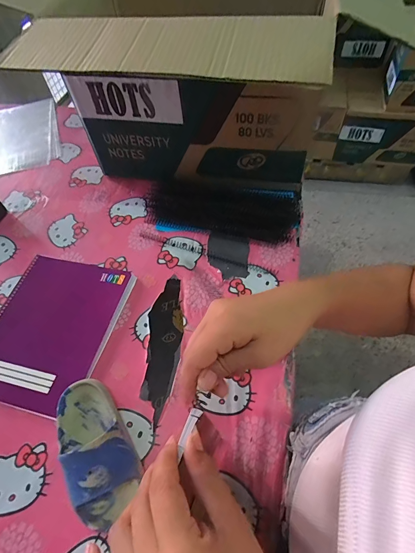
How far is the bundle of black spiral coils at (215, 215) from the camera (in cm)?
60.7
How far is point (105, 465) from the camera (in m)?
0.359
